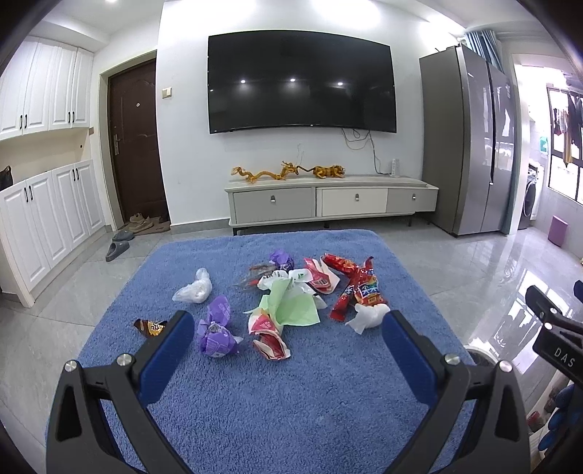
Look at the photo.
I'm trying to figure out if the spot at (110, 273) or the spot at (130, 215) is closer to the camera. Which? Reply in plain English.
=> The spot at (110, 273), by the look of it.
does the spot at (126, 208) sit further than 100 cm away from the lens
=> Yes
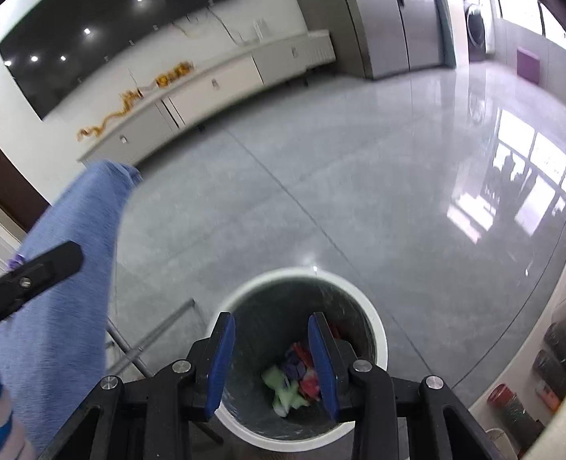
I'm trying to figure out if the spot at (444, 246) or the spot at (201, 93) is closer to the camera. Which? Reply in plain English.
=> The spot at (444, 246), by the look of it.
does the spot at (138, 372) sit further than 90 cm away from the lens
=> No
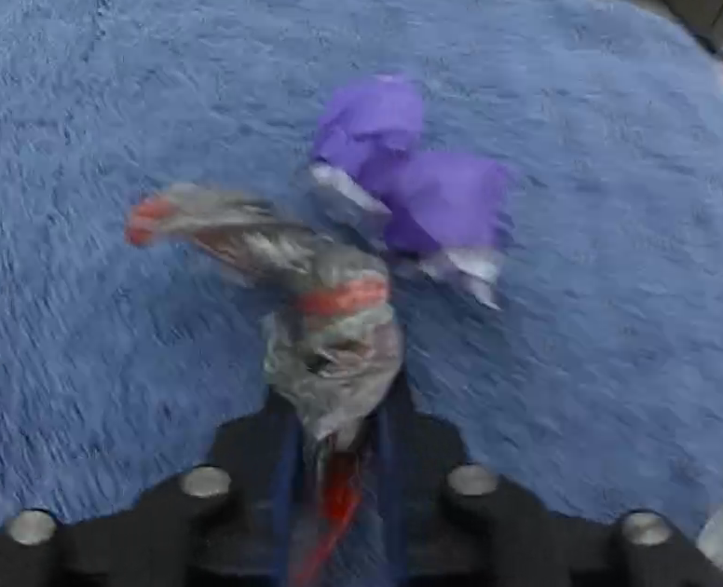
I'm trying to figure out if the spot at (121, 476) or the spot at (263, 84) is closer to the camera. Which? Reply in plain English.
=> The spot at (121, 476), by the look of it.
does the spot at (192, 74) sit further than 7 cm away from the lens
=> Yes
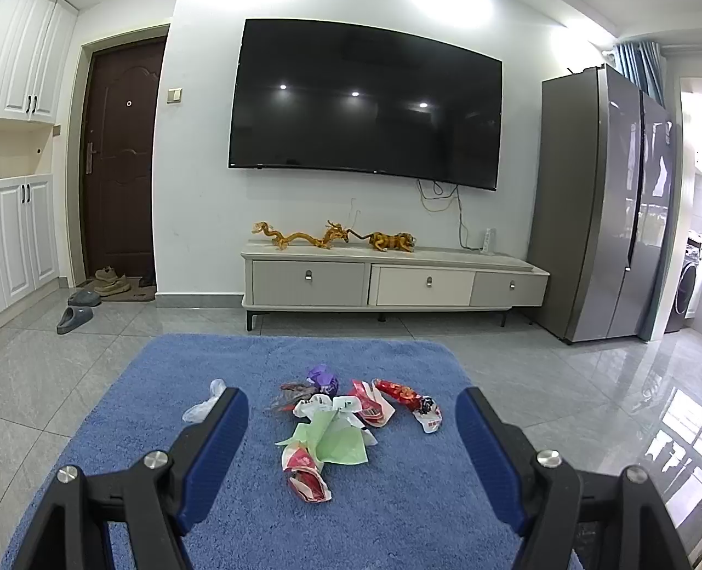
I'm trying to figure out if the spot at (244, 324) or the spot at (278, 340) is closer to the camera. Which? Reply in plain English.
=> The spot at (278, 340), by the look of it.
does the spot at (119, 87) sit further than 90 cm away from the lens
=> Yes
